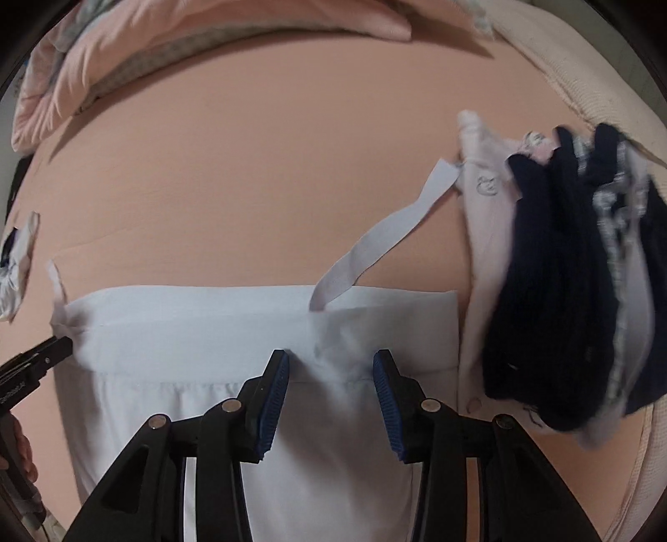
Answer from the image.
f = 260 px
[INFO] farther from camera (point 452,430 vs point 452,265): Point 452,265.
[INFO] point 274,483 depth estimate: 98 millimeters.
[INFO] measured depth of point 398,299: 114 millimeters.
[INFO] camera-to-point 270,194 distance: 134 millimeters.
[INFO] range to point 169,252: 135 millimeters.
[INFO] point 315,218 z distance from camera: 128 millimeters.
